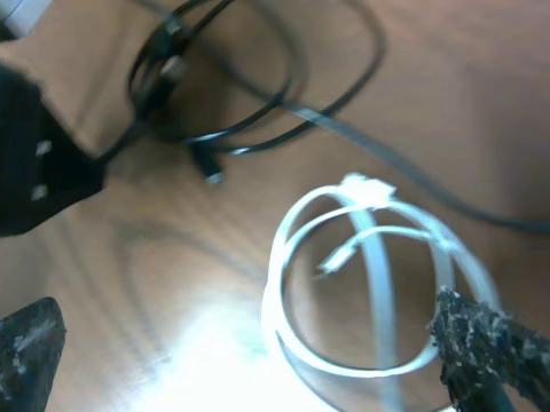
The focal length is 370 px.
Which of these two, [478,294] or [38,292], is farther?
[38,292]

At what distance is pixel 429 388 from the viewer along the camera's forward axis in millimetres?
191

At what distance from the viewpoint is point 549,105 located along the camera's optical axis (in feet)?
0.712

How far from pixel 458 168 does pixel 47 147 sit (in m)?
0.215

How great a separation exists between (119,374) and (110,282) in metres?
0.058

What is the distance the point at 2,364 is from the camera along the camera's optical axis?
6.6 cm

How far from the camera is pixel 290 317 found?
8.31 inches

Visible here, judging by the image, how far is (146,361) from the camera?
0.219 m

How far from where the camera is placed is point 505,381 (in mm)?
76

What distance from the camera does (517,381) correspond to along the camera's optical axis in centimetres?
7.3

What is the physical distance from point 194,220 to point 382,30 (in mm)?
175

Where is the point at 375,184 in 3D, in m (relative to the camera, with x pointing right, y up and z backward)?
(0.058, 0.012, -0.222)

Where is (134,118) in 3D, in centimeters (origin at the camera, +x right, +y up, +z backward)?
(-10.3, 6.4, -26.4)

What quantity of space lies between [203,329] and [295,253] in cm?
7.1

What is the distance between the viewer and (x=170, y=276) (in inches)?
9.07

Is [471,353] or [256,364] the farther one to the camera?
[256,364]

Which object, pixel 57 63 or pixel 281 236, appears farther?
pixel 57 63
